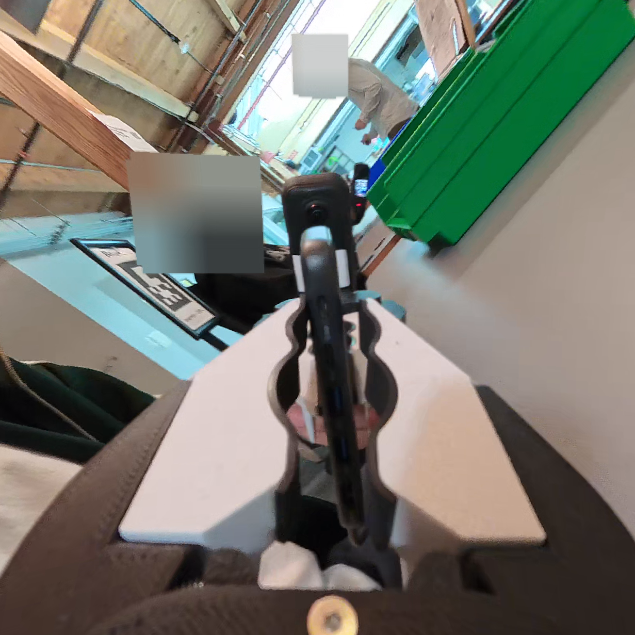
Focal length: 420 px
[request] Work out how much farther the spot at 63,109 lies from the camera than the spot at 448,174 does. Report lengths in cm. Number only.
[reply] 142.4
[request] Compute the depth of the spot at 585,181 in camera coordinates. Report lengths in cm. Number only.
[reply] 29.3
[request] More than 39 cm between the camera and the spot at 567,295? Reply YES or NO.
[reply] NO
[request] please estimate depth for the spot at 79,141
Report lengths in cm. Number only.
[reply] 188.4
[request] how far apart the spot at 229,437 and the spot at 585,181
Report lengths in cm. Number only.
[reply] 32.3
